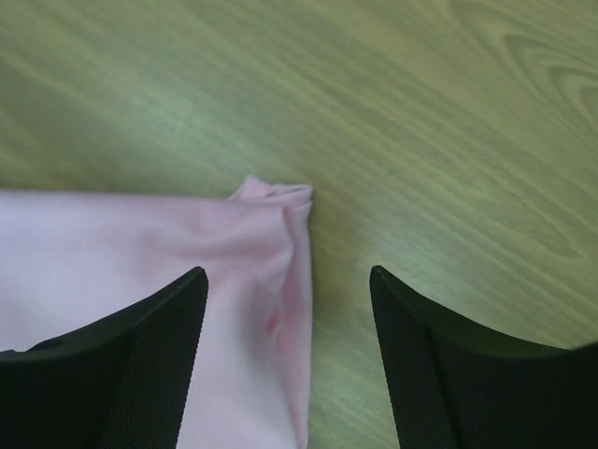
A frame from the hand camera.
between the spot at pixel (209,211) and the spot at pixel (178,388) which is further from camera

the spot at pixel (209,211)

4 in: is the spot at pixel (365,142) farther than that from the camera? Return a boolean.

true

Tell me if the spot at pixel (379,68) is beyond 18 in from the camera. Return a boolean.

false

